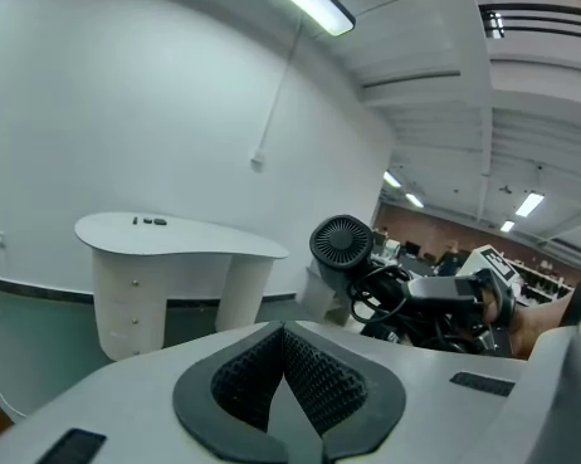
[request] Of the point at x=198, y=286 and the hair dryer at pixel x=345, y=247, which has the smaller depth? Use a full sentence.
[reply] Between the point at x=198, y=286 and the hair dryer at pixel x=345, y=247, the lens is nearest to the hair dryer at pixel x=345, y=247.
[request] Distance of the hair dryer at pixel x=345, y=247 relative to the point at x=405, y=298? I need it in cm. Use a full sentence.
[reply] The distance separating the point at x=405, y=298 and the hair dryer at pixel x=345, y=247 is roughly 8.6 cm.
[request] how far away is the point at x=198, y=286 from the point at x=238, y=64
I need it in cm. Use a full sentence.
[reply] Taking depth into account, the point at x=238, y=64 and the point at x=198, y=286 are 174.2 cm apart.
[request] What distance is the point at x=240, y=141 from the camera at? I need it in cm. Use a full sentence.
[reply] Seen from the camera, the point at x=240, y=141 lies at a depth of 128.4 cm.
[request] What's the distance to the point at x=268, y=60 from the camera position? I need it in cm. Use a full sentence.
[reply] The point at x=268, y=60 appears at a camera distance of 116.6 cm.
[request] How far from the camera would you say the point at x=238, y=64 is? I need it in cm. Use a full sentence.
[reply] From the viewpoint of this photo, the point at x=238, y=64 is 105.7 cm away.
